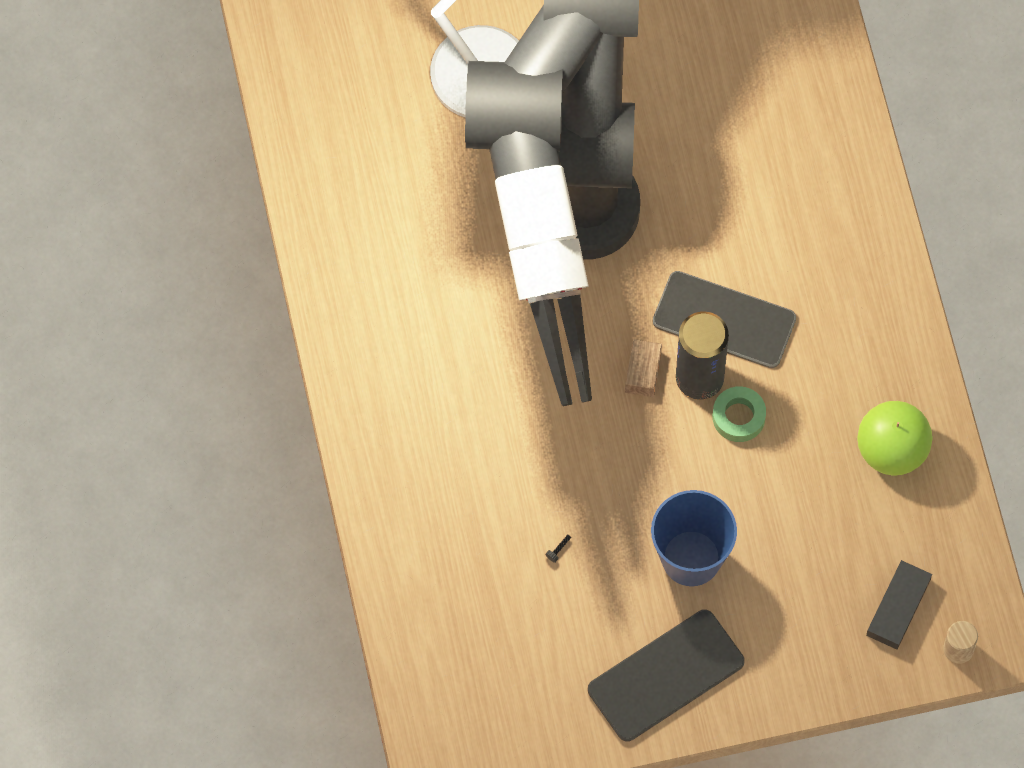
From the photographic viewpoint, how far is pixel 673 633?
14.839 feet

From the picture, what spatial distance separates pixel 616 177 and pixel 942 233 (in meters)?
1.300

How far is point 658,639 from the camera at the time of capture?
177.98 inches

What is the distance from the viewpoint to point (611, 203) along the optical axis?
182.31 inches

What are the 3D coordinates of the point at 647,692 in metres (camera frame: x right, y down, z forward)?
(0.144, 0.327, 4.500)

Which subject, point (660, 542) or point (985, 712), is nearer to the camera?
point (660, 542)

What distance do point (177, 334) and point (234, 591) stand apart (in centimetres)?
37.1

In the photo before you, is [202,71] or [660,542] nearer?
[660,542]

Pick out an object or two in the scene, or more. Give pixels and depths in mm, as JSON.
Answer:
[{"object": "block", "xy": [643, 368], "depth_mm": 4611}]

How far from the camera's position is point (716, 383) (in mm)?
4591

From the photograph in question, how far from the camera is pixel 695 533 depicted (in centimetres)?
456.7

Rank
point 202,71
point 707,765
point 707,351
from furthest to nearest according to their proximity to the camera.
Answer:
point 202,71
point 707,765
point 707,351

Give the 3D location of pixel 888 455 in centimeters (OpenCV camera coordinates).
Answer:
(40.2, 7.6, 453.5)

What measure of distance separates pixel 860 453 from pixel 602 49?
1.766 ft

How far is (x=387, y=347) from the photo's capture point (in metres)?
4.651

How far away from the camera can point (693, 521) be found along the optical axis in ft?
14.919

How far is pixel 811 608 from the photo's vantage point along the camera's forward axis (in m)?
4.540

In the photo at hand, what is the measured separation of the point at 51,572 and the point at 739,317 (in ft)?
4.222
